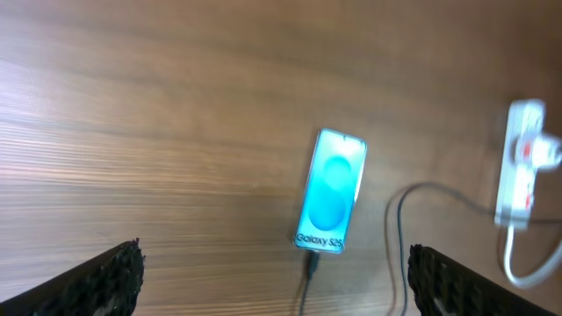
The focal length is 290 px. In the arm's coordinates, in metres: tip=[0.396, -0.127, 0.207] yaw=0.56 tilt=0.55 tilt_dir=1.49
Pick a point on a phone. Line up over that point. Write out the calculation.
Phone: pixel (340, 150)
Where the gripper would land: (209, 185)
Gap right in the image ≈ 0.157 m
Gap up in the image ≈ 0.039 m
Image right, in the arm's axes = (cos(yaw), sin(yaw)) = (cos(0.56), sin(0.56)) = (0.847, 0.531)
Image up, in the arm's axes = (-sin(yaw), cos(yaw)) = (-0.531, 0.847)
Move = gap right × image right + gap up × image up = 0.157 × (0.847, 0.531) + 0.039 × (-0.531, 0.847) = (0.112, 0.116) m
Goal = tip + move = (0.396, -0.127) + (0.112, 0.116) = (0.508, -0.011) m
Distance to move = √(0.112² + 0.116²) = 0.161 m
Already lined up (within 0.02 m)? 0.161 ≥ 0.02, so no
